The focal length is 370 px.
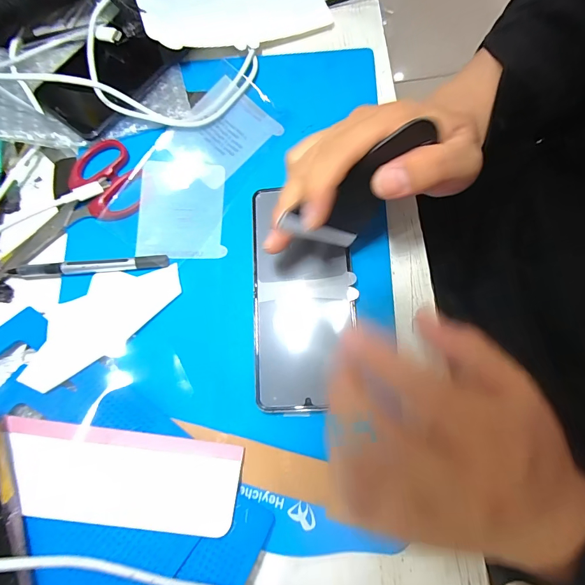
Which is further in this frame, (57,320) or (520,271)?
(520,271)

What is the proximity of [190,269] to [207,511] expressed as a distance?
0.161 metres

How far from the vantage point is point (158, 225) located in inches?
11.22

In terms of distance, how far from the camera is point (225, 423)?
249mm

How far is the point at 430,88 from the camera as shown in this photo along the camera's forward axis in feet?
4.071

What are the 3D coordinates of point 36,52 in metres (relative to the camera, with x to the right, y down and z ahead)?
(-0.225, -0.211, 0.322)

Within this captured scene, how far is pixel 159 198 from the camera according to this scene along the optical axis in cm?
29.0

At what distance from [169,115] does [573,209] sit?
326 mm

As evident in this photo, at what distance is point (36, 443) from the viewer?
0.226 meters

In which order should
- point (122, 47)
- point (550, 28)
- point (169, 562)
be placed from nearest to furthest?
point (169, 562) → point (550, 28) → point (122, 47)

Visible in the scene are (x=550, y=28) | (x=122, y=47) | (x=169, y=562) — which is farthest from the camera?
(x=122, y=47)

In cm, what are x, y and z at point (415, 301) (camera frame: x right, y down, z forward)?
(8.7, 0.6, 26.1)

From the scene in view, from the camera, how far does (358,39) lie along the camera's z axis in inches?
13.89

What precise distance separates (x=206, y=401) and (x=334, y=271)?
128 mm

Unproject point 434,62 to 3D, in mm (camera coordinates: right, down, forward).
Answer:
(459, -743, 1182)

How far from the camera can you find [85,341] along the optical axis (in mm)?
263

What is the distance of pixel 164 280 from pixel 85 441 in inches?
4.63

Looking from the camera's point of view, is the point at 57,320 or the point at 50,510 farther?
the point at 57,320

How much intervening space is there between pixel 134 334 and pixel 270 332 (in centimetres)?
9.8

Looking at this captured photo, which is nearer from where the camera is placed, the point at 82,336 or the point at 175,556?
the point at 175,556

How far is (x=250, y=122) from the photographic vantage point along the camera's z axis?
1.000ft

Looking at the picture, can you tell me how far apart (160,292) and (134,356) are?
0.050 meters

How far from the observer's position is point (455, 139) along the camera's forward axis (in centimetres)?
20.0
